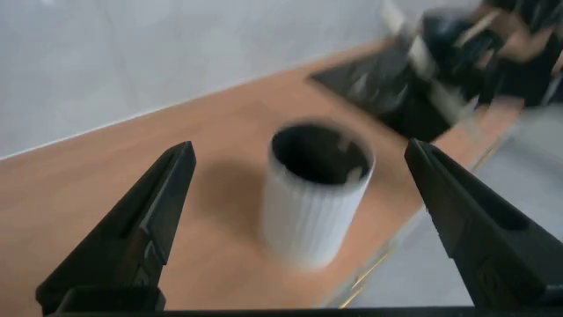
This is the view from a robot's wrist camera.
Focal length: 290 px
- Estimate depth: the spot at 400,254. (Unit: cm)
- 140.7cm.
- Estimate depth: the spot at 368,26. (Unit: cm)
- 117.6cm.
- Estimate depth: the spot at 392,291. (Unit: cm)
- 128.9cm.
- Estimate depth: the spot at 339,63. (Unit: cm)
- 105.9cm.
